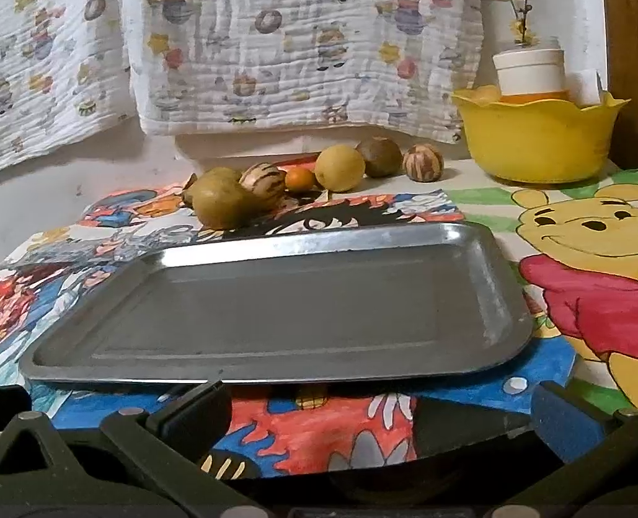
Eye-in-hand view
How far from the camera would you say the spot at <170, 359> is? Roughly 10.4 in.
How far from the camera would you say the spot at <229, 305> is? Roughly 12.5 in.
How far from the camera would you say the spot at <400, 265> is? Roughly 12.9 in.
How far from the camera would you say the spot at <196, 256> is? Roughly 15.7 in.
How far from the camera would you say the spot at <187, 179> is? Roughly 26.6 in.
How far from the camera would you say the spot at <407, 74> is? Roughly 22.0 in.
